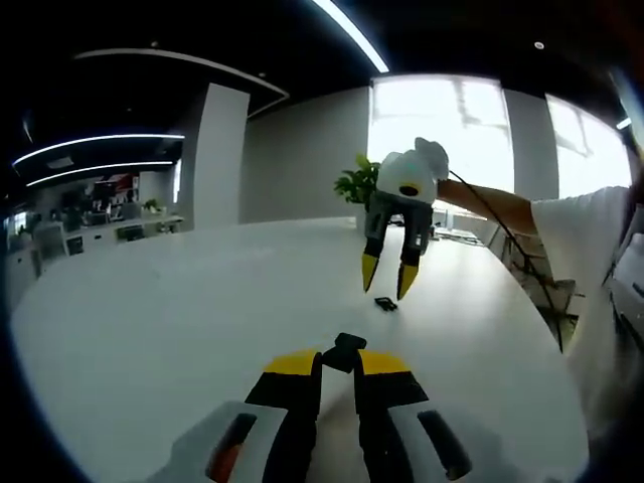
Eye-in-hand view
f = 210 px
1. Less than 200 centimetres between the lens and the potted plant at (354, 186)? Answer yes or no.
yes
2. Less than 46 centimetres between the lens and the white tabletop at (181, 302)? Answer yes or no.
yes
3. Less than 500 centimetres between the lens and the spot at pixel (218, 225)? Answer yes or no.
yes
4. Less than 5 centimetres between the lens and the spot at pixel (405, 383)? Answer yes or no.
no
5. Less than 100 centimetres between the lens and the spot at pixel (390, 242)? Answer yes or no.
yes
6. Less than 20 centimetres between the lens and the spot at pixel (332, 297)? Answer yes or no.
no
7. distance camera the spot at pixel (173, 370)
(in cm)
around 12.1 centimetres
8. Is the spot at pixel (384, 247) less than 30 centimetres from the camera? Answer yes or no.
no
